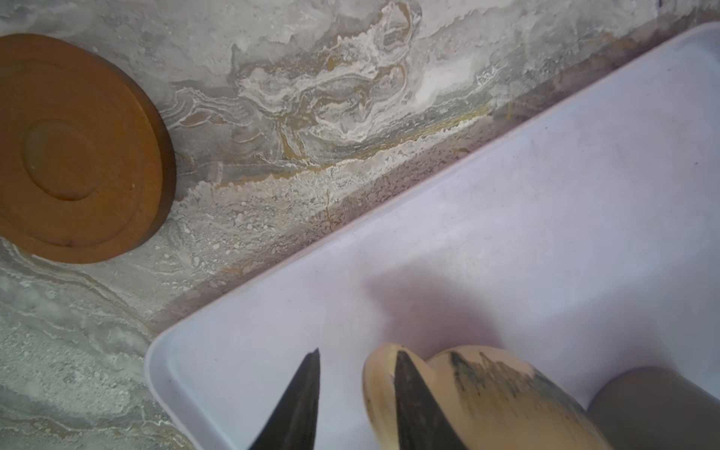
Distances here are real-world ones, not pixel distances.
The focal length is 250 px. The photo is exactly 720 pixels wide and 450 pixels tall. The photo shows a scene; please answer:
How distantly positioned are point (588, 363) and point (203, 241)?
0.269 metres

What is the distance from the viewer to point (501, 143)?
0.463ft

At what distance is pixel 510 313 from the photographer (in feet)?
0.545

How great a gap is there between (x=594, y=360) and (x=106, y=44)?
348mm

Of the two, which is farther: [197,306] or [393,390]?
[197,306]

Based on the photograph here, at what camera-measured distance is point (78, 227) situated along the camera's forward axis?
141 mm

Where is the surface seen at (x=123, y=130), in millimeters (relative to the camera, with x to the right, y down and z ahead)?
(-122, -44, 131)

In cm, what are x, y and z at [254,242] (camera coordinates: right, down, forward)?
(-6.3, 1.2, 15.5)

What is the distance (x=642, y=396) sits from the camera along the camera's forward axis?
0.165 m

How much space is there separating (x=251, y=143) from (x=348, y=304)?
108 millimetres

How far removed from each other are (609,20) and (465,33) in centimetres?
7.7

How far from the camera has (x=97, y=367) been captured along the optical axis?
17.0 cm

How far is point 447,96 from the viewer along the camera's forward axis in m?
0.140

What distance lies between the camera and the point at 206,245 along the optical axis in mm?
155

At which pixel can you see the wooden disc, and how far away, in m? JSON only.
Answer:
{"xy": [78, 147], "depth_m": 0.134}

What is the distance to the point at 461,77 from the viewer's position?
0.455 ft

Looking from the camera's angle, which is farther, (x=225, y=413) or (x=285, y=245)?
(x=225, y=413)

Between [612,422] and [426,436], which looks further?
[612,422]
